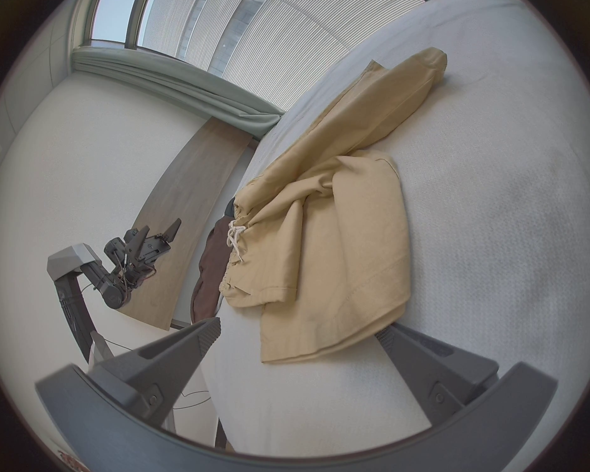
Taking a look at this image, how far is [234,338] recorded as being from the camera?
235mm

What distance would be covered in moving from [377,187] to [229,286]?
313 mm

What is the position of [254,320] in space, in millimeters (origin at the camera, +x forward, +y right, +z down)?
(205, -55, 116)

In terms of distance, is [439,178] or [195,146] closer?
[439,178]

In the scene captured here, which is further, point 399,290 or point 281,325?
point 281,325

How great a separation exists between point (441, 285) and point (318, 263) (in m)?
0.103

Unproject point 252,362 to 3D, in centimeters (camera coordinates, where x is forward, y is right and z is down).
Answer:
(17.0, -5.3, 15.9)

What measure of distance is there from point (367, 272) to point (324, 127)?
151 millimetres

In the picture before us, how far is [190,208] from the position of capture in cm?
87.0

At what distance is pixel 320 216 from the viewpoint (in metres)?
0.177

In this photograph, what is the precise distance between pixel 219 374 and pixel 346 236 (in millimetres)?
334

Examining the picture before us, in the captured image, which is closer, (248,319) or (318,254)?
(318,254)

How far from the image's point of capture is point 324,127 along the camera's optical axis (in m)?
0.153

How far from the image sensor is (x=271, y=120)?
1.029 meters

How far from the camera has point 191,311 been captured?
0.473m

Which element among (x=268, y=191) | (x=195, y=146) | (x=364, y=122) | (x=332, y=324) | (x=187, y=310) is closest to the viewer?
(x=332, y=324)

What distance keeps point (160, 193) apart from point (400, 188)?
113.3cm

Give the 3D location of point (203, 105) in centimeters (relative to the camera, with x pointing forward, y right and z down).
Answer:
(90.5, -67.1, -96.2)

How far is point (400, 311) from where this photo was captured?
7.3 cm

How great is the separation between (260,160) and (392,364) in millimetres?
789

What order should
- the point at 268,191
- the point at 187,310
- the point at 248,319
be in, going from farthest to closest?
1. the point at 187,310
2. the point at 268,191
3. the point at 248,319

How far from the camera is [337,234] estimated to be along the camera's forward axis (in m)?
0.145

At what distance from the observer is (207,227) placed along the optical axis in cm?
91.4
